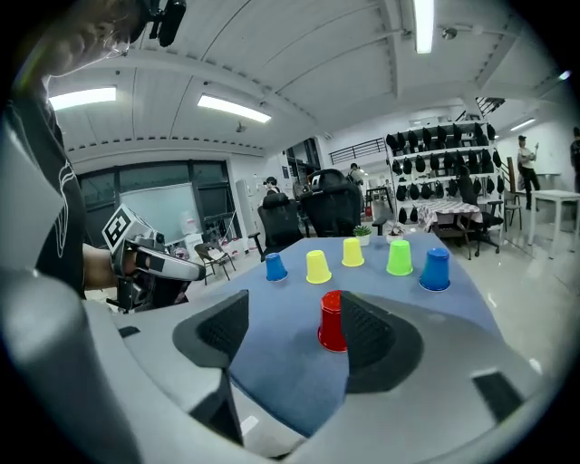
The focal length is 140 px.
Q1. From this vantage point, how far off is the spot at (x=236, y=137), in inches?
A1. The camera is 112.9 in from the spot at (x=236, y=137).

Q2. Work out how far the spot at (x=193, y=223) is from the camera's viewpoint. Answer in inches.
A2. About 91.1 in.

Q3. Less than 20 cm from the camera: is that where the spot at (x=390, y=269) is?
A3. nope

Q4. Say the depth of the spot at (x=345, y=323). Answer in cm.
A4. The spot at (x=345, y=323) sits about 7.6 cm away.

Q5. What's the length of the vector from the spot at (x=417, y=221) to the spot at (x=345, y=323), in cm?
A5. Around 258.0 cm, point to point.

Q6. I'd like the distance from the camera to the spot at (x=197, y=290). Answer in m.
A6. Roughly 1.851 m from the viewpoint.

